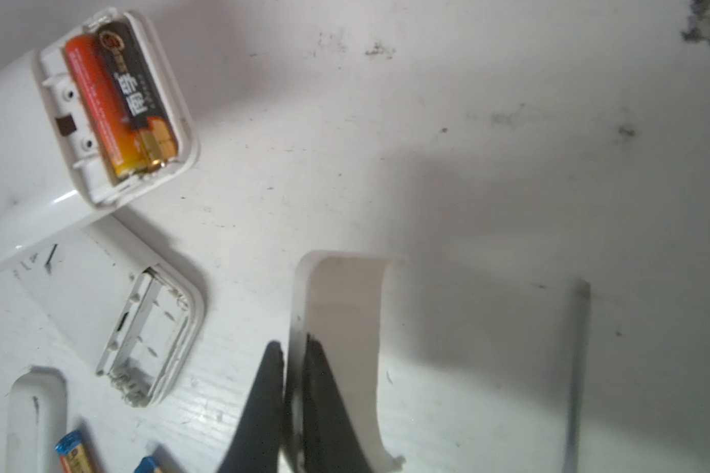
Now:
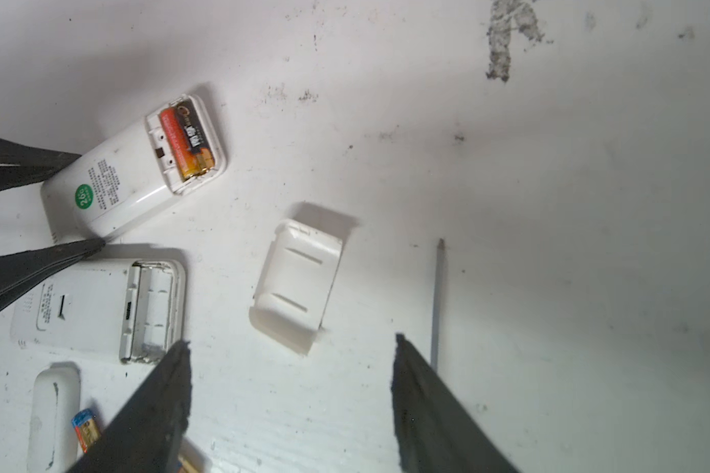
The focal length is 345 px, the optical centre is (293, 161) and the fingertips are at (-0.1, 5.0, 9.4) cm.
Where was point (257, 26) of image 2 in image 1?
out of view
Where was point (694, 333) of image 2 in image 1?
out of view
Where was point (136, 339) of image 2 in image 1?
[123, 354]
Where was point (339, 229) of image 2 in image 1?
[421, 249]
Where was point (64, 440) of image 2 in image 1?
[47, 468]
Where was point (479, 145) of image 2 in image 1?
[660, 146]
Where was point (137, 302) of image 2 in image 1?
[135, 315]
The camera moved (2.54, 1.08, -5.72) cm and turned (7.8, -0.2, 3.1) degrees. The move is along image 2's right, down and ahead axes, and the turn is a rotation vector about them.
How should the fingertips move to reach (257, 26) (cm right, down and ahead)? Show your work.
In image 1: out of view, so can't triangulate
Depth by eye ≈ 23.0 cm
Right of the camera ≈ -2.4 cm
Down from the camera ≈ -8.4 cm
From the fingertips = (right, down, depth) - fingertips = (-2.4, -8.4, 23.0) - (-0.1, 5.0, 9.4) = (-2.3, -13.4, 13.6) cm
Would closing now pinch that exact spot? no
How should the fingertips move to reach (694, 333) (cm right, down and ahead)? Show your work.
In image 1: out of view, so can't triangulate
Depth by eye ≈ 12.1 cm
Right of the camera ≈ 14.1 cm
Down from the camera ≈ 5.7 cm
From the fingertips = (right, down, depth) - fingertips = (14.1, 5.7, 12.1) - (-0.1, 5.0, 9.4) = (14.2, 0.7, 2.7) cm
Would closing now pinch that exact spot? no
